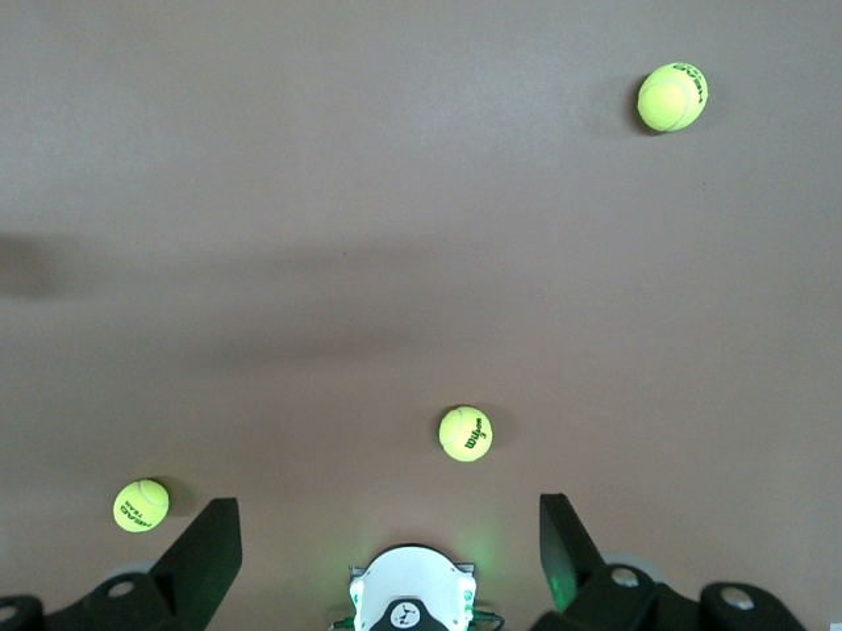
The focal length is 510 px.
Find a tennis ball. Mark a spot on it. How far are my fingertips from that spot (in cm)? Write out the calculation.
Where the fingertips would meet: at (390, 502), depth ≈ 16.4 cm
Tennis ball: at (674, 92), depth ≈ 51.3 cm
Ahead = object depth - fingertip depth = 51.3 - 16.4 = 34.9 cm
Right of the fingertips ≈ 26.5 cm
Down from the fingertips ≈ -28.9 cm
Total distance = √(ahead² + right² + down²) = √(34.9² + 26.5² + (-28.9)²) = 52.5 cm
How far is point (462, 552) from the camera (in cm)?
75.9
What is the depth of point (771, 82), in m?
0.560
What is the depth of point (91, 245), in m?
0.632
